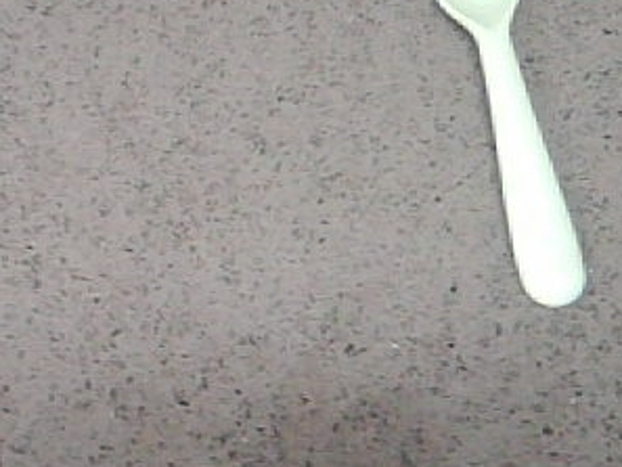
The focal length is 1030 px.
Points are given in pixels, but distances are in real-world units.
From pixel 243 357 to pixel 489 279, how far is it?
0.086 metres

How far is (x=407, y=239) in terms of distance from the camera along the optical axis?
0.353m

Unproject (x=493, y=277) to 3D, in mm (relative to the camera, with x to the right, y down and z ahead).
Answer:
(61, 15, 348)

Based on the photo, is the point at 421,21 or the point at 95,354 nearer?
the point at 95,354

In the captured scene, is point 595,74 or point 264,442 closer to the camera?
point 264,442

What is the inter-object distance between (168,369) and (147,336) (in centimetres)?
1.3

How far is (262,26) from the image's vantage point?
0.385m

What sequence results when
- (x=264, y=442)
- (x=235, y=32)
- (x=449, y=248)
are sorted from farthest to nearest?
(x=235, y=32) > (x=449, y=248) > (x=264, y=442)

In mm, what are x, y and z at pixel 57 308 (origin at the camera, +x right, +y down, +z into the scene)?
(-84, 25, 344)

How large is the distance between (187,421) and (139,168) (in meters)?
0.092

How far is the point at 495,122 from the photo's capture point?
0.360 metres

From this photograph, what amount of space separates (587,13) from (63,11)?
19.5 centimetres

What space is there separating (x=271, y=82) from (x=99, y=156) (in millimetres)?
67

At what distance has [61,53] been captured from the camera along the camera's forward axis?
380mm

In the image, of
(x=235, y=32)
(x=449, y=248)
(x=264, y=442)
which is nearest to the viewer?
(x=264, y=442)

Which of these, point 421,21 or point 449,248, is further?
point 421,21

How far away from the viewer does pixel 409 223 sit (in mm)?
355

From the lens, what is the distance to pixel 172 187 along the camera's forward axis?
36.0 cm

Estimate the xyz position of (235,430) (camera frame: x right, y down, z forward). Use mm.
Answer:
(-24, 63, 329)

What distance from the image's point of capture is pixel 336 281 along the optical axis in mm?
347

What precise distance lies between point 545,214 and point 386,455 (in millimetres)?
96

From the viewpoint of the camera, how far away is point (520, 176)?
1.154 ft

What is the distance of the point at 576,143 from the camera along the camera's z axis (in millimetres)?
366
